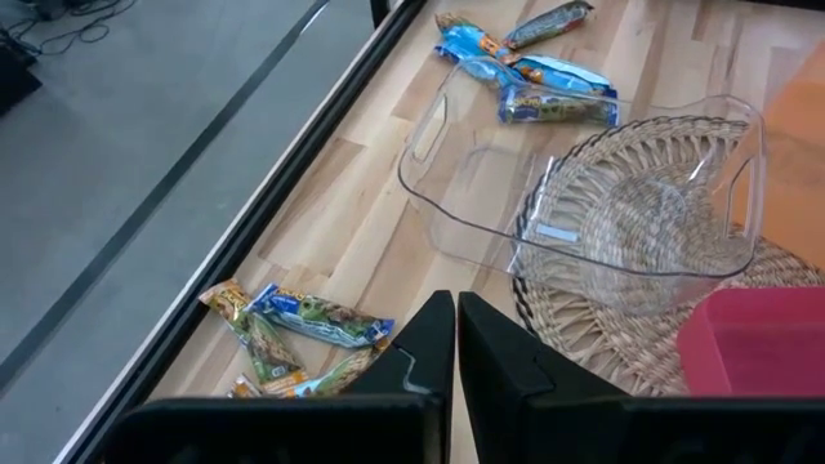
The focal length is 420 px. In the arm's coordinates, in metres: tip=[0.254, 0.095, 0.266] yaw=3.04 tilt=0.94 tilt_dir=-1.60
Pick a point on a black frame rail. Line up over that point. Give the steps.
Black frame rail: at (135, 386)
Where the gripper would land: (464, 445)
Gap right in the picture ≈ -0.283 m
Gap up in the picture ≈ 0.048 m
Picture right, in the arm's axes = (cos(yaw), sin(yaw)) = (cos(3.04), sin(3.04)) = (-0.995, 0.101)
Picture up, in the arm's axes = (-sin(yaw), cos(yaw)) = (-0.101, -0.995)
Move = gap right · picture right + gap up · picture up = -0.283 · (-0.995, 0.101) + 0.048 · (-0.101, -0.995) = (0.277, -0.076) m
Goal = tip + move = (0.254, 0.095) + (0.277, -0.076) = (0.531, 0.019) m
Length of the move = √(0.277² + (-0.076)²) = 0.287 m
Lined up already (within 0.02 m)? 0.287 ≥ 0.02, so no
